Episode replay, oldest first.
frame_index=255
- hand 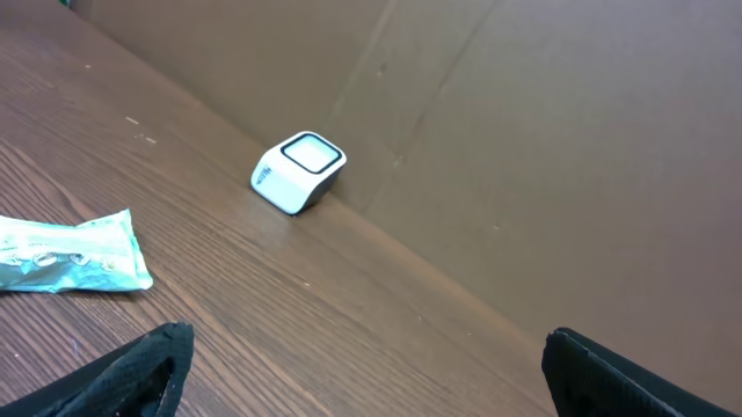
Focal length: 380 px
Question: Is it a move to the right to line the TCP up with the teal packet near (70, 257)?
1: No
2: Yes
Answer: 1

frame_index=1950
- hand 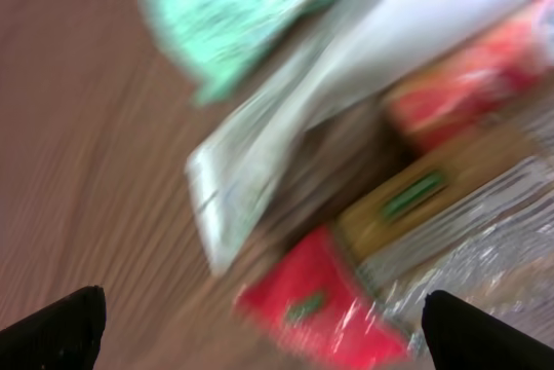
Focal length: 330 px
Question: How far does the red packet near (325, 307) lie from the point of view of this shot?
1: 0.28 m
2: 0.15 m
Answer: 2

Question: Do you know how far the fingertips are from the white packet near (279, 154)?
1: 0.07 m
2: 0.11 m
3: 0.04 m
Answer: 2

